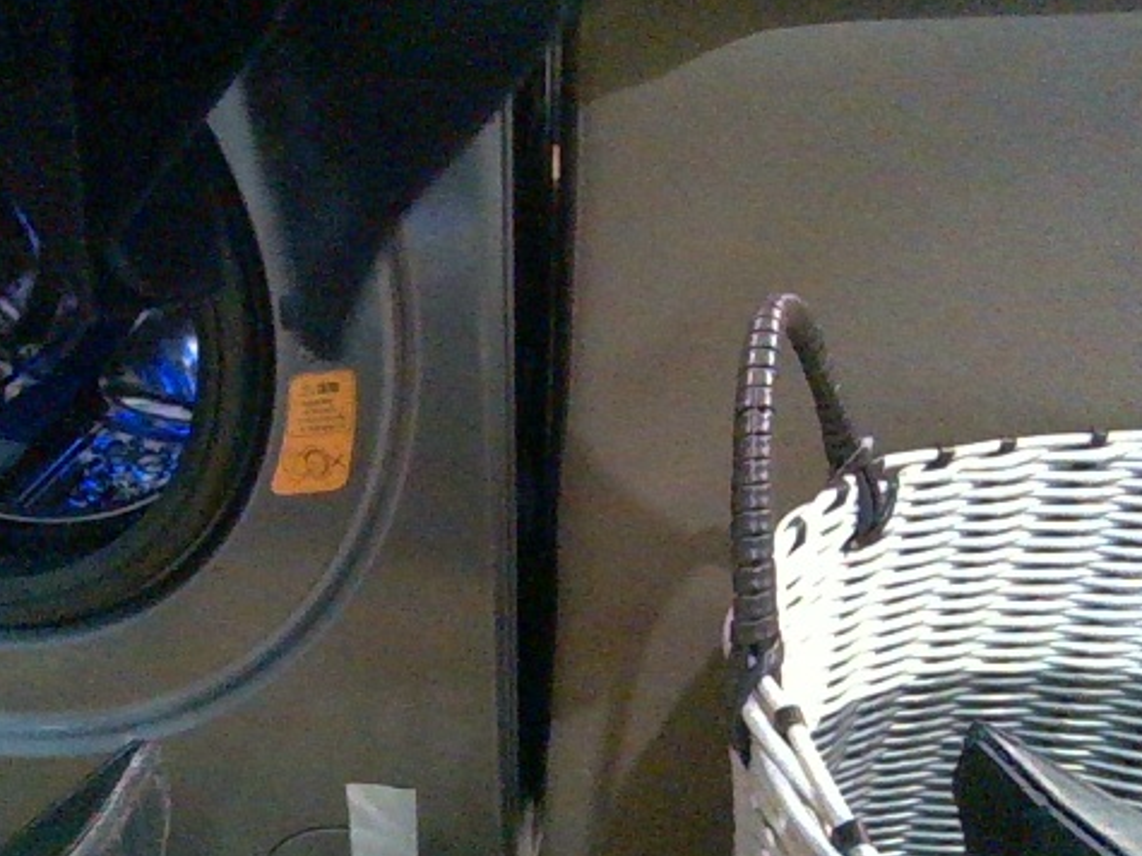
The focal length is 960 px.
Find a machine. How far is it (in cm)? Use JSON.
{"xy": [436, 556], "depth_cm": 48.0}
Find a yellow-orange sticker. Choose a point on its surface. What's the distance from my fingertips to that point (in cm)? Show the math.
Where the fingertips would meet: at (535, 755), depth ≈ 10.0 cm
Yellow-orange sticker: at (316, 431), depth ≈ 45.6 cm
Ahead = object depth − fingertip depth = 45.6 − 10.0 = 35.6 cm
Right of the fingertips ≈ -7.6 cm
Down from the fingertips ≈ -7.4 cm
Straight-line distance = √(ahead² + right² + down²) = √(35.6² + (-7.6)² + (-7.4)²) = 37.1 cm
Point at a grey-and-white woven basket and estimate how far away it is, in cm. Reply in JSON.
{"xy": [1035, 650], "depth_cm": 45.6}
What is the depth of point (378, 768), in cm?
56.0
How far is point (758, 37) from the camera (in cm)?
36.3
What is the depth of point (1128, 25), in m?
0.348
